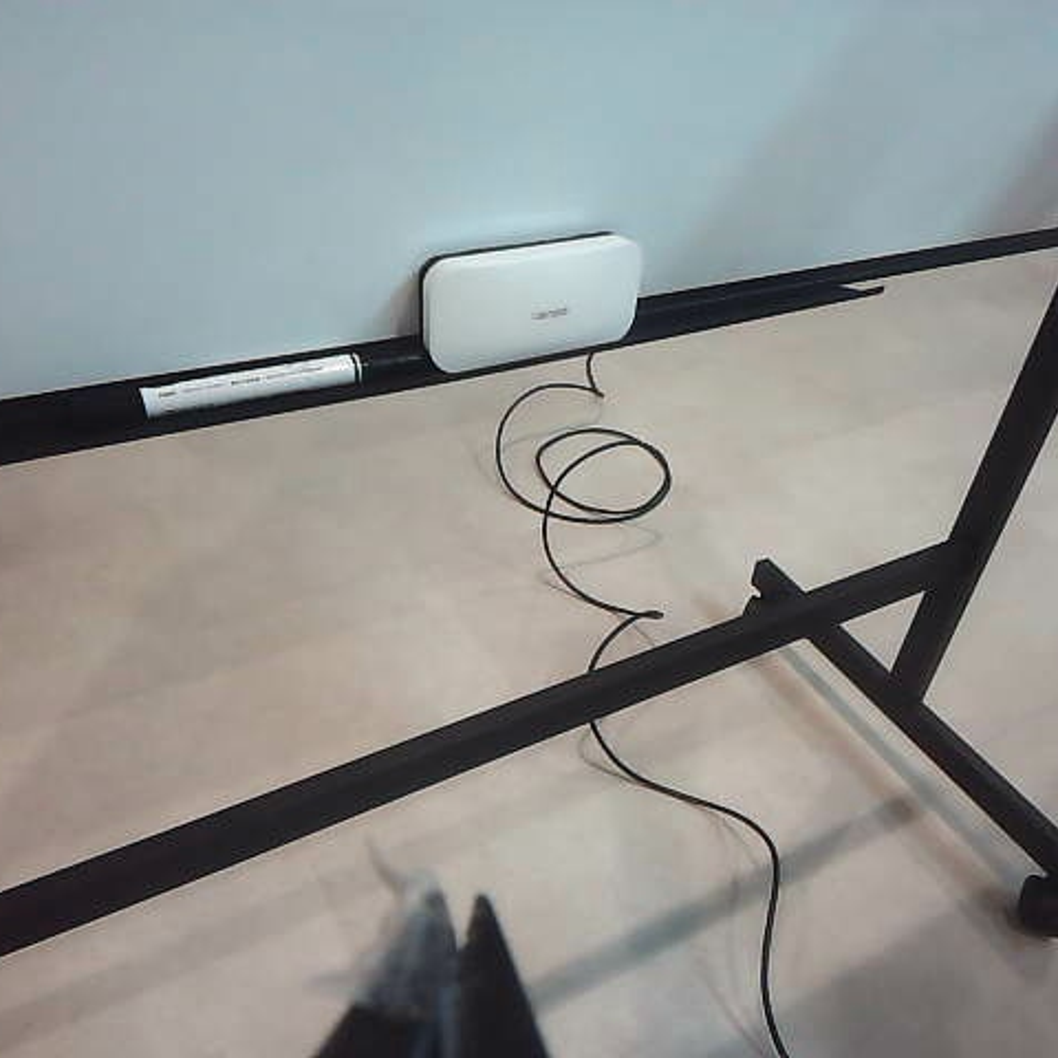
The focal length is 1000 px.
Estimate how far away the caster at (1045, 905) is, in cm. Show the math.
Actual span ≈ 6.5 cm
Edges: (1036, 935), (1055, 878)
Span in the image = √((1055 - 1036)² + (935 - 878)²) = 60 px
Distance = focal length · actual span / span in the image = 1000 · 6.5 / 60 = 108.3 cm
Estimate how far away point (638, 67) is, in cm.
51.7
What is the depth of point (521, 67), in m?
0.49
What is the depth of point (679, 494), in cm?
163.3
